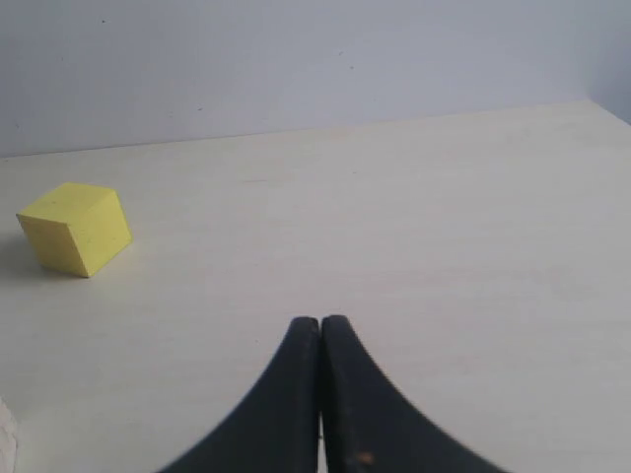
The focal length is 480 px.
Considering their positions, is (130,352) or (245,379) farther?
(130,352)

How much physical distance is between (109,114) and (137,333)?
387mm

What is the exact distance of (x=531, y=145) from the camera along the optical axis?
60.5cm

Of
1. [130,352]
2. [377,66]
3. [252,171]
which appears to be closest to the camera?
[130,352]

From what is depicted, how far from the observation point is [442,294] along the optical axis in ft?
1.295

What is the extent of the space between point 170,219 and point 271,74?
0.248 m

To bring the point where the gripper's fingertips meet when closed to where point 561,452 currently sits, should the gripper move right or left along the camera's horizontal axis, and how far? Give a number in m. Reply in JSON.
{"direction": "right", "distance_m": 0.140}

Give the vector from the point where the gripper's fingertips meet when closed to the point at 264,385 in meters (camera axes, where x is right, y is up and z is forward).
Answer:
(-0.010, 0.005, -0.037)

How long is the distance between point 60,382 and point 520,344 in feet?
1.069

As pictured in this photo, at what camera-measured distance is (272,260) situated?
1.462 feet

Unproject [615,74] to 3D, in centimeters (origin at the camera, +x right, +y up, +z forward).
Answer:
(41.7, 19.7, 67.8)

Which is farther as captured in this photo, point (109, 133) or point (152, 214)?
point (109, 133)

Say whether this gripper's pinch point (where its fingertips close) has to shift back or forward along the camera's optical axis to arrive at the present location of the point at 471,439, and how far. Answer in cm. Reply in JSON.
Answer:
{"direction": "forward", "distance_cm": 17.0}

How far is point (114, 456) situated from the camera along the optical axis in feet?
0.971

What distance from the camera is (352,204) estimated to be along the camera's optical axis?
51.8cm

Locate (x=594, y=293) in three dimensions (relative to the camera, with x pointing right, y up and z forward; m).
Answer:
(0.220, -0.060, 0.385)

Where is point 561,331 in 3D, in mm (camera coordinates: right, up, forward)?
(179, -83, 355)

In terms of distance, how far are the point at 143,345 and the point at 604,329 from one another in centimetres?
33.9

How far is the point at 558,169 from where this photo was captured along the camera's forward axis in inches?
21.65

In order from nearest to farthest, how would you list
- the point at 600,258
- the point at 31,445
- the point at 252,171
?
the point at 31,445, the point at 600,258, the point at 252,171

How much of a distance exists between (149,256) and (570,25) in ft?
1.936

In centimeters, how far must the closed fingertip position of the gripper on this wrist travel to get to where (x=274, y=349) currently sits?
24.7

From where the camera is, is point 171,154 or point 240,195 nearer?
point 240,195

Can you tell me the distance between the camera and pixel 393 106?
68.2 cm

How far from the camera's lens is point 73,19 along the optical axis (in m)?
0.589

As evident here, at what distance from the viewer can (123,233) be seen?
1.546 ft

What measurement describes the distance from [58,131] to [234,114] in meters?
0.240
